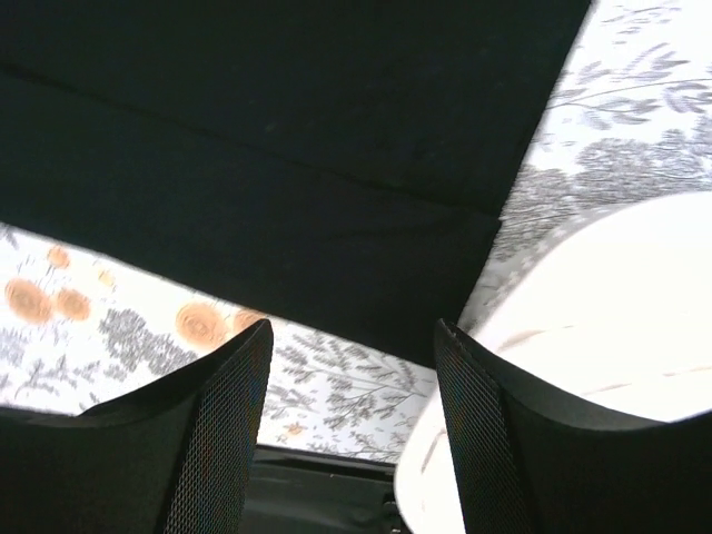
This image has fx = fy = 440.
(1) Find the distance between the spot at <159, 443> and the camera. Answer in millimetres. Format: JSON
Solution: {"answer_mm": 64}
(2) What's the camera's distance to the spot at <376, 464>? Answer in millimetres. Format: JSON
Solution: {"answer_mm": 349}
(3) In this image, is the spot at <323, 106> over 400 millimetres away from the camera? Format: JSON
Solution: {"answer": false}
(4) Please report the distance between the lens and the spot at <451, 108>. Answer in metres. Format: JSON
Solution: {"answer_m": 0.234}
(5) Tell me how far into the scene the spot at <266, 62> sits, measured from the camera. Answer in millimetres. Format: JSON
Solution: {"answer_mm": 240}
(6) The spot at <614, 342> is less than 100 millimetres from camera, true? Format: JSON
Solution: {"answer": false}
